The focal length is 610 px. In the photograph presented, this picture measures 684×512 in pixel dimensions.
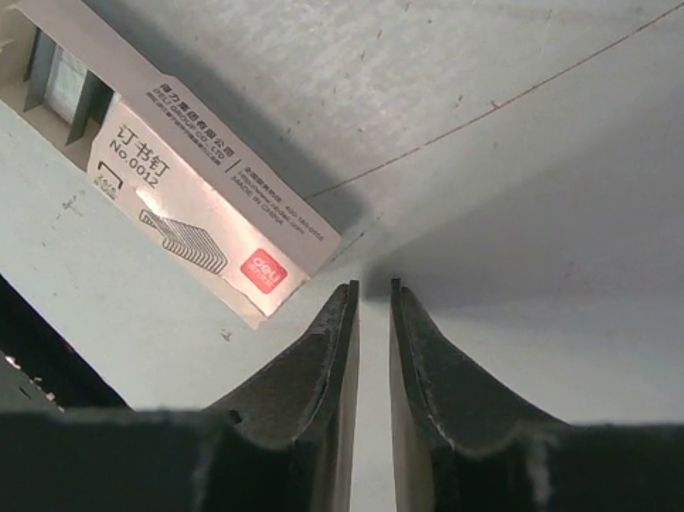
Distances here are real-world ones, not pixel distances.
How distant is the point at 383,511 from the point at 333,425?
0.16m

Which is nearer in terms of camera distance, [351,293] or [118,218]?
[351,293]

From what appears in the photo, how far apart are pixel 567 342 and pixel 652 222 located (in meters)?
0.04

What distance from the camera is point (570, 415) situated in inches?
6.05

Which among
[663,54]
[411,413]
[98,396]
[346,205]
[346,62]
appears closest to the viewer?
[411,413]

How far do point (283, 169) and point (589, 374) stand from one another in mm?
87

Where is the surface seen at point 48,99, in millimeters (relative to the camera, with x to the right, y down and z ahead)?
(-67, -36, 143)

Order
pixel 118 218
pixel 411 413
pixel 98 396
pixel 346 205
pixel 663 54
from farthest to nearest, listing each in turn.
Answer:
1. pixel 98 396
2. pixel 118 218
3. pixel 346 205
4. pixel 663 54
5. pixel 411 413

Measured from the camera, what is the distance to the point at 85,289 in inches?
7.88

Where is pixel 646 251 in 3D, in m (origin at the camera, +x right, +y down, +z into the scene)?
(0.061, -0.001, 0.119)

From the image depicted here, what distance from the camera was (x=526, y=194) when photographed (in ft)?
0.40

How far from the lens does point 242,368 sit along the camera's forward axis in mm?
194

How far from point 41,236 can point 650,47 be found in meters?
0.17

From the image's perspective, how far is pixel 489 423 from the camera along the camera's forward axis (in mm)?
70

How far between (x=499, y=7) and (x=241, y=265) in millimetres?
73

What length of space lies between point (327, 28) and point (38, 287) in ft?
0.48

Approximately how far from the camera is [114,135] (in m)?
0.13

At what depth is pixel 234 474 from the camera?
3.8cm

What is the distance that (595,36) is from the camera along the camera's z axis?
10.0 cm

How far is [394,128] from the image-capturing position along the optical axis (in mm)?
124

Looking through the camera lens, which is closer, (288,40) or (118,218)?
(288,40)

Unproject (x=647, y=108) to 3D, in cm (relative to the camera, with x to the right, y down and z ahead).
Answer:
(5.4, -2.6, 10.3)

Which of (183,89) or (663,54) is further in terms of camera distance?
(183,89)
